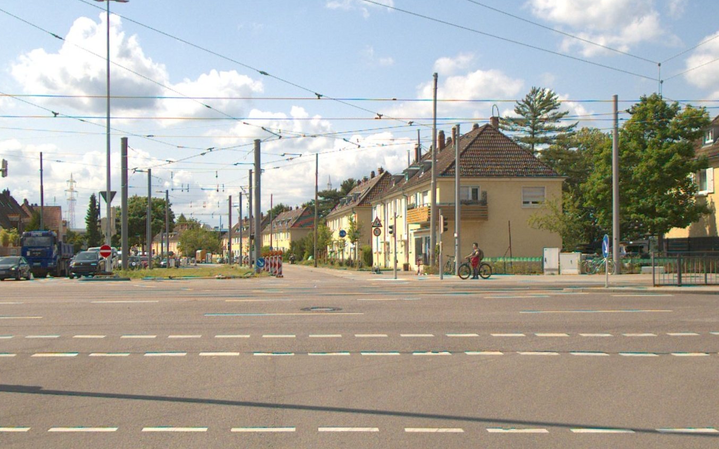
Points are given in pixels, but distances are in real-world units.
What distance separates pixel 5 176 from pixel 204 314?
32822mm

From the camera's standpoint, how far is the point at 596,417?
7.54 m

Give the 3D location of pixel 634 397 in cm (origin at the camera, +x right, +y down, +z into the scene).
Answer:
(272, 163, 850)

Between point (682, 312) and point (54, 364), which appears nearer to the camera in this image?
point (54, 364)

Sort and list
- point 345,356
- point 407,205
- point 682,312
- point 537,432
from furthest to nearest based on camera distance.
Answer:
point 407,205 → point 682,312 → point 345,356 → point 537,432

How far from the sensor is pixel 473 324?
14.4 metres

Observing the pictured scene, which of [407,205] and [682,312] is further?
[407,205]

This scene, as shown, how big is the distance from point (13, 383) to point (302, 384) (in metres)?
3.02

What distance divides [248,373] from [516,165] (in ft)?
174

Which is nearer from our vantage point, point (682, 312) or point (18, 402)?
point (18, 402)

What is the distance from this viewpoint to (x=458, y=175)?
49.8 metres

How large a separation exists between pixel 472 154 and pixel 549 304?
43.9 m

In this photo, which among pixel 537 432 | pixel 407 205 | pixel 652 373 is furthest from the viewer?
pixel 407 205

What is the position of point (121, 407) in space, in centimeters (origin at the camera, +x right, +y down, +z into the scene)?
(-215, 158, 773)

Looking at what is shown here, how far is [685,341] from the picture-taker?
12.6 meters

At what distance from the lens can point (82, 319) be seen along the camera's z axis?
15373 millimetres

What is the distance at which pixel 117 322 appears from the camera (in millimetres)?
14690

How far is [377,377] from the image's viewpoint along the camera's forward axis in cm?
942

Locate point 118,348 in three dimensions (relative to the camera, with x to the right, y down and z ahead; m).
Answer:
(-3.26, 1.60, 11.55)

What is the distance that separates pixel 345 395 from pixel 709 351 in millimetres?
5903

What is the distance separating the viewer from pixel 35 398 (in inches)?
321

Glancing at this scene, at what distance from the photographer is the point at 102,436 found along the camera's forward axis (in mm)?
6628

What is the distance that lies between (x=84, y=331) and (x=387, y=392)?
665cm
